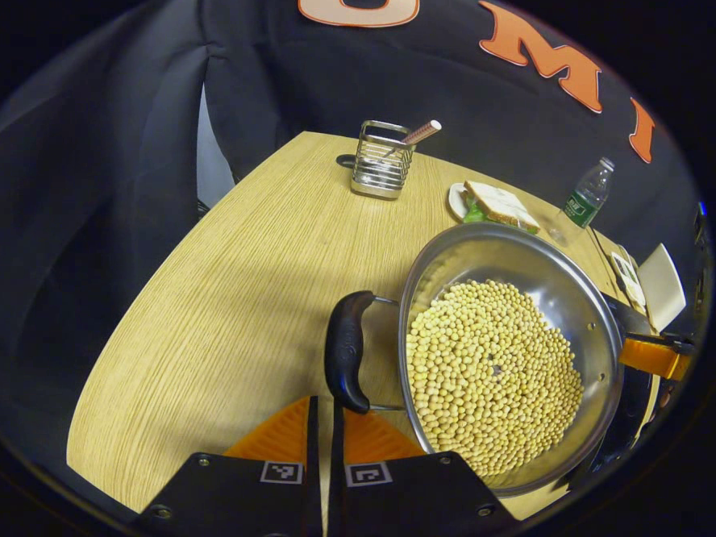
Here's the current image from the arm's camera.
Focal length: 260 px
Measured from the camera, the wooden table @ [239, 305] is 8.3 in away.
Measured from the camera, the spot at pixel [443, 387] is 7.1 in away.
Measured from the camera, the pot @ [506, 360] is 8.2 in away.
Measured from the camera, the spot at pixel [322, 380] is 7.1 in away.
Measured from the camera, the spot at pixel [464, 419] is 6.5 in away.
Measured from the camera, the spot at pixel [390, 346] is 8.3 in away.
